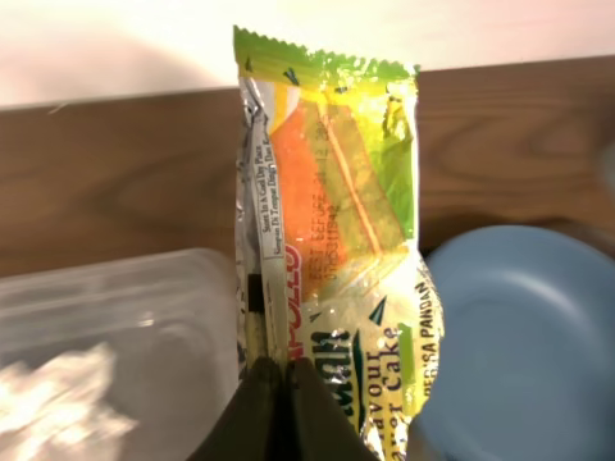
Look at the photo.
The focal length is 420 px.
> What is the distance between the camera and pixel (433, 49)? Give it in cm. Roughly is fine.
It's roughly 40 centimeters from the lens.
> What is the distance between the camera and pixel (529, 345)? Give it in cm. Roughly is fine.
It's roughly 33 centimeters from the lens.
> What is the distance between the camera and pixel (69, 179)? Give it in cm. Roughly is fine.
It's roughly 31 centimeters from the lens.
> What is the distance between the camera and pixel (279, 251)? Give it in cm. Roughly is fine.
It's roughly 10 centimeters from the lens.
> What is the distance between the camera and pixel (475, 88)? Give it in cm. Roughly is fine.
It's roughly 44 centimeters from the lens.
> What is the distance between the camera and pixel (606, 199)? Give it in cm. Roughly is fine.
It's roughly 41 centimeters from the lens.
